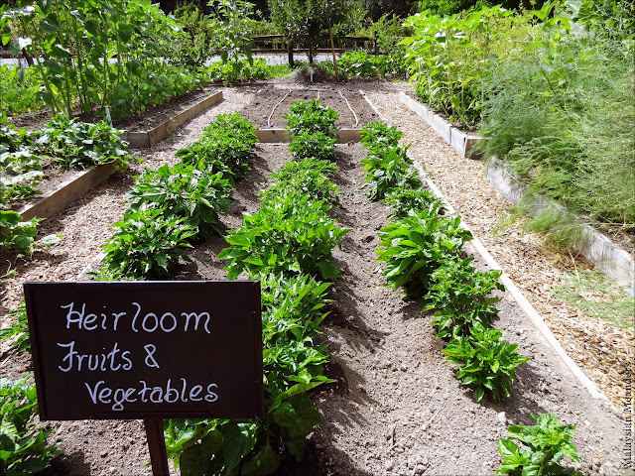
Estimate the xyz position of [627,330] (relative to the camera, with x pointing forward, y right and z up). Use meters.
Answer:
(2.66, 1.82, -0.55)

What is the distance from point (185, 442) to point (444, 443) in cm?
113

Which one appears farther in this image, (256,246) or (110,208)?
(110,208)

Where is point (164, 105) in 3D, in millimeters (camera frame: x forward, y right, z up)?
(8719, -2952, 2550)

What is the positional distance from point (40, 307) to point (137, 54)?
7.37 meters

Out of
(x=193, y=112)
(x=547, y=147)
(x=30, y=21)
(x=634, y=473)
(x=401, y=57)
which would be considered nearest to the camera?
(x=634, y=473)

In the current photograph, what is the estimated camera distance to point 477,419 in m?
2.11

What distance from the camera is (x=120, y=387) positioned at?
1.44 meters

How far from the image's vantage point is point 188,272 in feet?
11.1

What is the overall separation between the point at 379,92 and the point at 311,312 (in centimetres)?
1031

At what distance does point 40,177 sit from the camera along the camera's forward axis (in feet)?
14.8

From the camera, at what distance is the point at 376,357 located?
269 cm

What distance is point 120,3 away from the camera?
654 centimetres

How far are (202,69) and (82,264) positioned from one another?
9365mm

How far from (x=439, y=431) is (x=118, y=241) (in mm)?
2229

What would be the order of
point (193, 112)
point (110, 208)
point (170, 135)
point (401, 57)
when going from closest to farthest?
point (110, 208)
point (170, 135)
point (193, 112)
point (401, 57)

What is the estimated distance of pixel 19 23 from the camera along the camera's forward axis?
6.19 m

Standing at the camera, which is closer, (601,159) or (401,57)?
(601,159)

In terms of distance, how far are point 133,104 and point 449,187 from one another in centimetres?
509

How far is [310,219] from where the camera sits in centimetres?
290

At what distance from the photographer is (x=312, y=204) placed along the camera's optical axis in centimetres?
334

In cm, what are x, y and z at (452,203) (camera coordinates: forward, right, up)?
(470, 140, 35)

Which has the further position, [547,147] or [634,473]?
[547,147]
